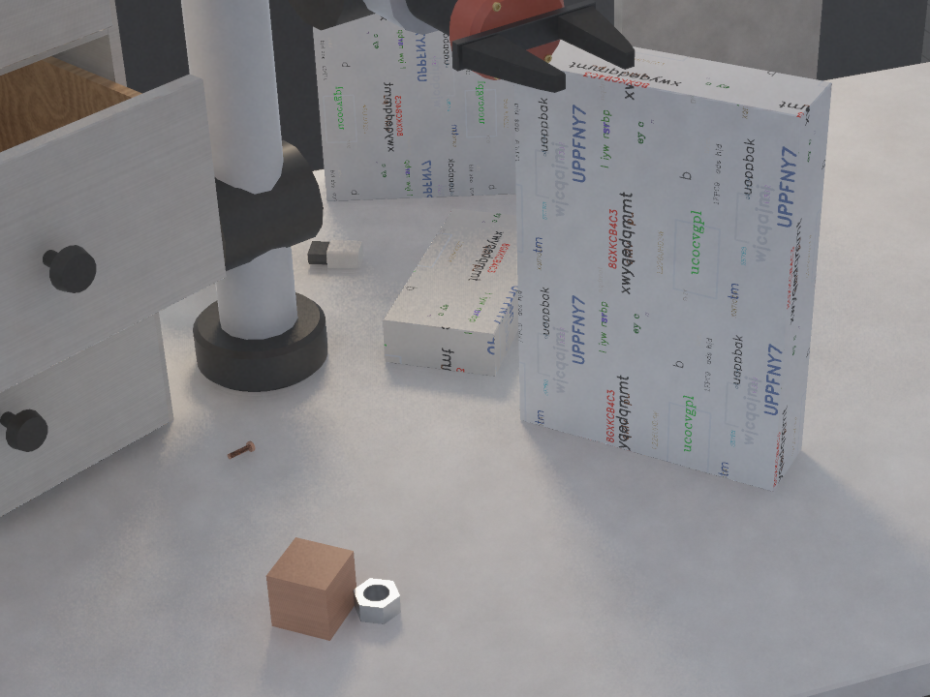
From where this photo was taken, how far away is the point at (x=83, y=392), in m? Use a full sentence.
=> The camera is separated from the point at (x=83, y=392) by 1.21 m.
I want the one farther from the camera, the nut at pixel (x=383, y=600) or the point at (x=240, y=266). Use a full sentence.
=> Of the nut at pixel (x=383, y=600) and the point at (x=240, y=266), the one farther from the camera is the point at (x=240, y=266).
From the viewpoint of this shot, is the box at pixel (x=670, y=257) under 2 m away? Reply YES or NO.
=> YES
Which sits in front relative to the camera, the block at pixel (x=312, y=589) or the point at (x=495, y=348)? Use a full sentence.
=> Of the block at pixel (x=312, y=589) and the point at (x=495, y=348), the camera is closer to the block at pixel (x=312, y=589).
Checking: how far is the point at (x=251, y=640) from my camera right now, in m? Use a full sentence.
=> The camera sees the point at (x=251, y=640) at a depth of 1.10 m.
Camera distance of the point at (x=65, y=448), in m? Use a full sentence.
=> Seen from the camera, the point at (x=65, y=448) lies at a depth of 1.22 m.
